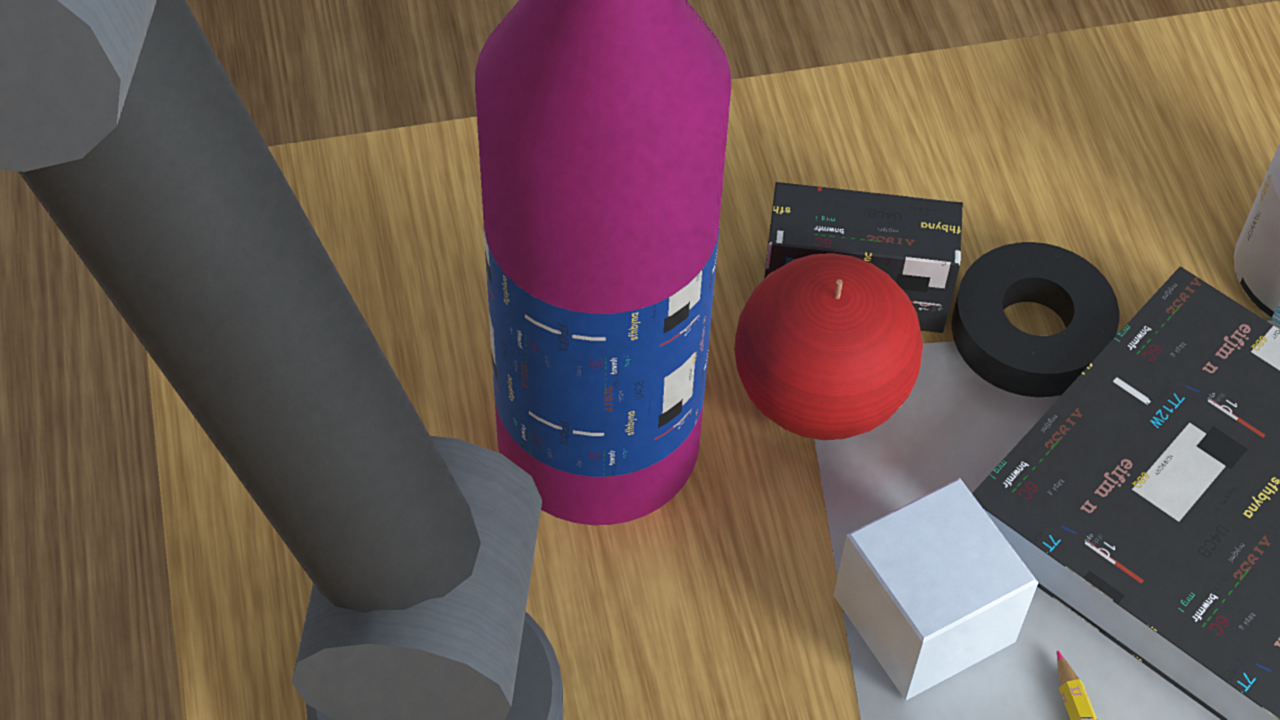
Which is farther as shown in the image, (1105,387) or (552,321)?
(1105,387)

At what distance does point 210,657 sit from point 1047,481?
0.350 m

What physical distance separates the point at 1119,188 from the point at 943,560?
0.262 metres

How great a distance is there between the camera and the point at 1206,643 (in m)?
0.829

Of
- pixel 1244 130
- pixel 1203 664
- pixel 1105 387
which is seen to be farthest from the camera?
pixel 1244 130

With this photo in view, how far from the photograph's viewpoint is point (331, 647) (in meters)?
0.689

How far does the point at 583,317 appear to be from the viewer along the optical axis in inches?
29.93

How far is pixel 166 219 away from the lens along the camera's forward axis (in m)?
0.529

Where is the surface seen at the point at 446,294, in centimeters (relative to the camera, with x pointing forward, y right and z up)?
(95.1, -8.8, 3.0)

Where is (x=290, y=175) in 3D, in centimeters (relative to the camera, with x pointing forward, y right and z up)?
(98.8, -16.5, 8.7)

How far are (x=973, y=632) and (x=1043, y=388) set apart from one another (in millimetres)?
145

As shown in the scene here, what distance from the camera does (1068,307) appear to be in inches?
36.98

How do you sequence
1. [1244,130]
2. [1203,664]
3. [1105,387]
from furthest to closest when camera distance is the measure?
[1244,130]
[1105,387]
[1203,664]

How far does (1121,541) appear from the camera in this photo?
2.803ft

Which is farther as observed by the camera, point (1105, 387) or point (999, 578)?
point (1105, 387)

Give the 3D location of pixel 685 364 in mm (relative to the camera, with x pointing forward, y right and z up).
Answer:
(812, 18, -2)

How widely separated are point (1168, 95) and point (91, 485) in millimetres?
1094

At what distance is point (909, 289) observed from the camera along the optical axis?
3.021 ft

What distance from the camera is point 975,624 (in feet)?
2.671

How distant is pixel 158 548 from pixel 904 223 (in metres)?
1.029

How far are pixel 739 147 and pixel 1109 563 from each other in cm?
28.0

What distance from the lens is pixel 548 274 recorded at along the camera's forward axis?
2.444ft
